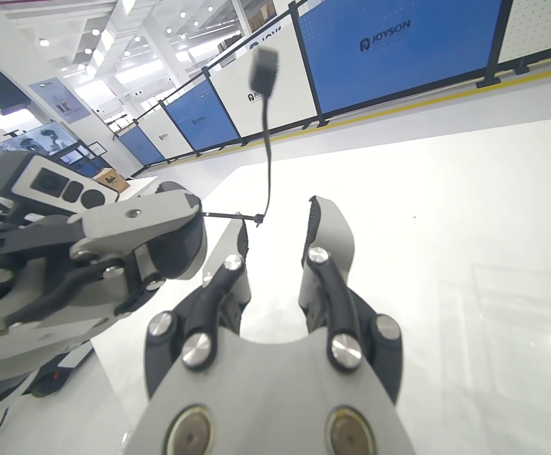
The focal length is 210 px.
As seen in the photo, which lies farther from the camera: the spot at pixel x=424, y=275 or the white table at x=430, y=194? the white table at x=430, y=194
